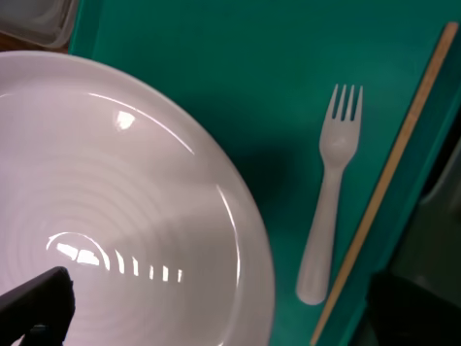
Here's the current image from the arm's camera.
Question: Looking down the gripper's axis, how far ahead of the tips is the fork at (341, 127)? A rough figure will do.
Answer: Roughly 5in.

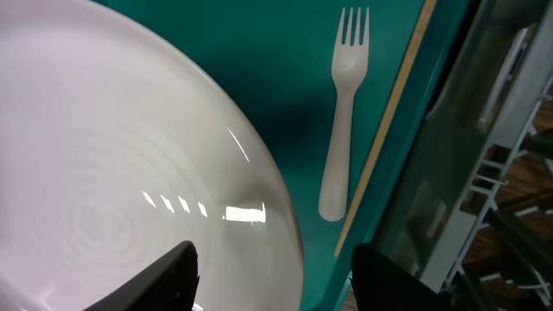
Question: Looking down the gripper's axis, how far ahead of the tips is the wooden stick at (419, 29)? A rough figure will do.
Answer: Roughly 5in.

